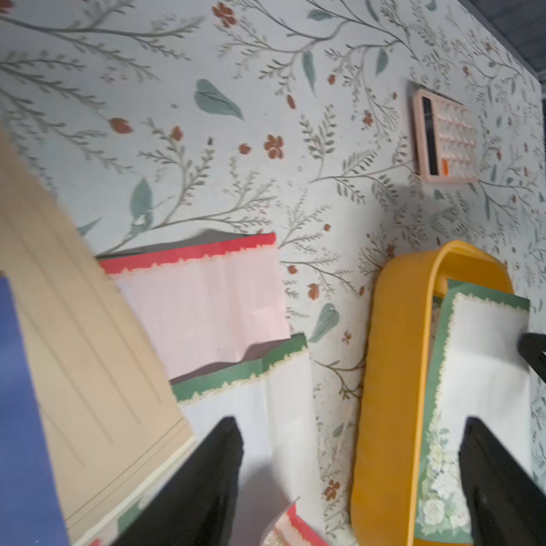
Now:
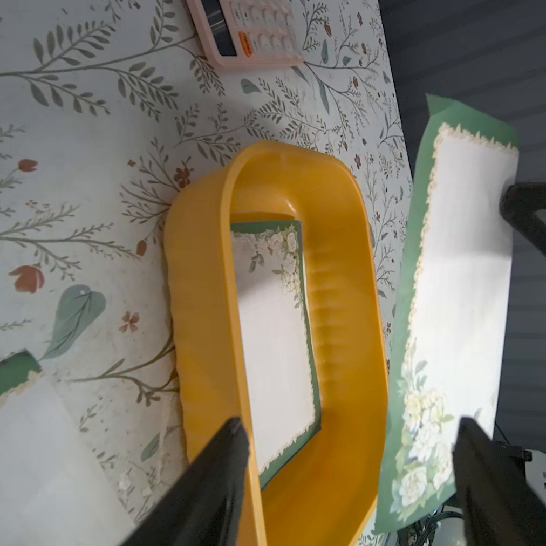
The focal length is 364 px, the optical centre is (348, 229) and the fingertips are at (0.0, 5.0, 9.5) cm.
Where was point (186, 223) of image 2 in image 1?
[394, 282]
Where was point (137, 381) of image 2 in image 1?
[342, 379]
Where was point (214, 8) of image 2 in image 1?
[430, 143]
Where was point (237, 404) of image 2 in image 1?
[413, 416]
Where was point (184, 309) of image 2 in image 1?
[379, 339]
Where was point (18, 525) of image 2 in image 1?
[281, 436]
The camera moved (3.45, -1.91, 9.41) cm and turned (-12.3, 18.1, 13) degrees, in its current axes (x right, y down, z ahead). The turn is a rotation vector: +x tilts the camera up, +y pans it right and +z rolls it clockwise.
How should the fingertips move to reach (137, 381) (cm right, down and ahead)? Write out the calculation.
In image 1: (342, 379)
Lens distortion: small
Without the rotation = (342, 379) rotated by (12.3, -18.1, -13) degrees = (253, 309)
Parallax in x = 253 − 137 = 116 px
Pixels from centre = 253 − 348 = -95 px
Depth = (focal length × move right − pixels from centre × move ahead) ÷ parallax = (364 × 3.45 − (-95) × 9.41) ÷ 116 = (1255.8 − (-893.95)) ÷ 116 = 2149.75 ÷ 116 = 18.5 cm
Right of the camera ≈ -10.7 cm
Down from the camera ≈ 7.2 cm
From the fingertips = (right, down, depth) − fingertips = (-10.7, 7.2, 18.5) − (0.0, 5.0, 9.5) = (-10.7, 2.2, 9.0) cm
If I closed now, would that point be between the fingertips? no
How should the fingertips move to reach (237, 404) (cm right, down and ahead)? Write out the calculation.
In image 1: (413, 416)
Lens distortion: small
Without the rotation = (413, 416) rotated by (12.3, -18.1, -13) degrees = (325, 319)
Parallax in x = 325 − 237 = 88 px
Pixels from centre = 325 − 348 = -23 px
Depth = (focal length × move right − pixels from centre × move ahead) ÷ parallax = (364 × 3.45 − (-23) × 9.41) ÷ 88 = (1255.8 − (-216.43)) ÷ 88 = 1472.23 ÷ 88 = 16.7 cm
Right of the camera ≈ -5.1 cm
Down from the camera ≈ 7.6 cm
From the fingertips = (right, down, depth) − fingertips = (-5.1, 7.6, 16.7) − (0.0, 5.0, 9.5) = (-5.1, 2.6, 7.2) cm
If I closed now, would that point be between the fingertips? no
